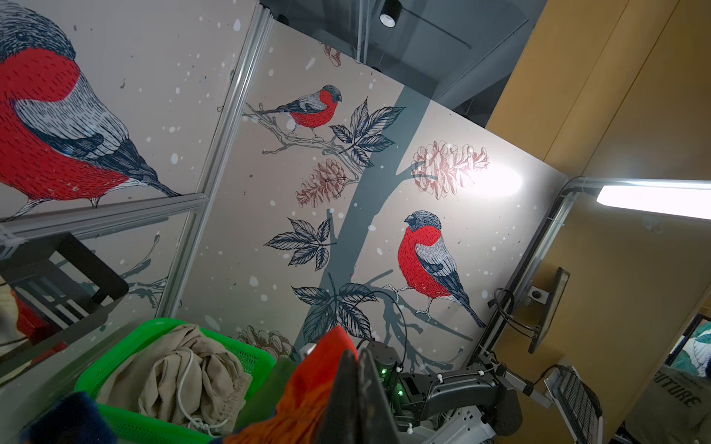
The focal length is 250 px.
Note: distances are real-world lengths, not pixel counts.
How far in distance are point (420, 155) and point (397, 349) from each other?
61.5 cm

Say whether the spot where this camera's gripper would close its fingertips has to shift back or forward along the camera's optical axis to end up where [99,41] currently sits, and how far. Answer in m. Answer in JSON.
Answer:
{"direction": "forward", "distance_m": 0.275}

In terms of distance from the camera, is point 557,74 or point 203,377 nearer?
point 203,377

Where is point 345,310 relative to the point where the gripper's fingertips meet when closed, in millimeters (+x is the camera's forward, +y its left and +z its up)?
(742, 29, -243)

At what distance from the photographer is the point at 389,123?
2.384ft

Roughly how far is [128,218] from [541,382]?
4.005 ft

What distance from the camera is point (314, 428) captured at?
0.095 metres

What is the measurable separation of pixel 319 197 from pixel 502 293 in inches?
24.83

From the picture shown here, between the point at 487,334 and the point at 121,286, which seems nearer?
the point at 121,286

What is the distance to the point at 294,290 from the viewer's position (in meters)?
0.819

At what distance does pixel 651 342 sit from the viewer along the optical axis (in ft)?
2.958

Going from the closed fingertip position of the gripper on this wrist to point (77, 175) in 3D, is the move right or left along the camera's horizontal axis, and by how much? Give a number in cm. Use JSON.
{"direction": "left", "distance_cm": 45.6}

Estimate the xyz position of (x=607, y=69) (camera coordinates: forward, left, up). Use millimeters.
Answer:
(829, -841, 456)

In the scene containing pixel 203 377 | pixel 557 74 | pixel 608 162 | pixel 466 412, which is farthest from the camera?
pixel 557 74

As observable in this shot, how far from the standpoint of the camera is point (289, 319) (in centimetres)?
83.9

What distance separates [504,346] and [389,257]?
1.686 ft

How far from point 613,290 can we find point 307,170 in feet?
3.674

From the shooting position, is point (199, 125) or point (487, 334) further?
point (487, 334)

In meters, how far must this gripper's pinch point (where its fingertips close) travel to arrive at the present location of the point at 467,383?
0.550

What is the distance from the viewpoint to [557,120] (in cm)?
96.8

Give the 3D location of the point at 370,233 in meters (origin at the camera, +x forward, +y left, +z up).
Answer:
(0.788, -0.052, -0.049)

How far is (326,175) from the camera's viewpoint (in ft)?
2.476

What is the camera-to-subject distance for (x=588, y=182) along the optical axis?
2.313ft

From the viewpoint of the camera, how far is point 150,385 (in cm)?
52.4

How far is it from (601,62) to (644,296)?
770mm

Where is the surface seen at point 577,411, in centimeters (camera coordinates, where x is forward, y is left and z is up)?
(64.1, -57.3, -46.7)

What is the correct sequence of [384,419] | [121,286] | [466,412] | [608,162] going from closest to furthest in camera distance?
[384,419] < [121,286] < [466,412] < [608,162]
